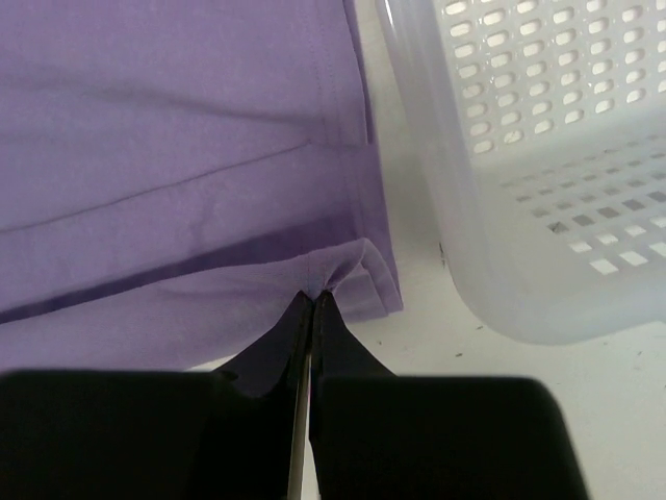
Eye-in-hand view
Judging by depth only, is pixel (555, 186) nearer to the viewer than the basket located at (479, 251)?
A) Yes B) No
B

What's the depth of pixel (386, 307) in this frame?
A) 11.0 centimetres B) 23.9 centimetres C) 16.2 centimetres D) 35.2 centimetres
B

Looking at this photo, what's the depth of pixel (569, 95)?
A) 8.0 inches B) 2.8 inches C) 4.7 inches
A

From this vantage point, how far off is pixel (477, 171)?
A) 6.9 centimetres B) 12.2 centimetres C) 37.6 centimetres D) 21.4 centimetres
D

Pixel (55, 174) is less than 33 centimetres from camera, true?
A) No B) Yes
B

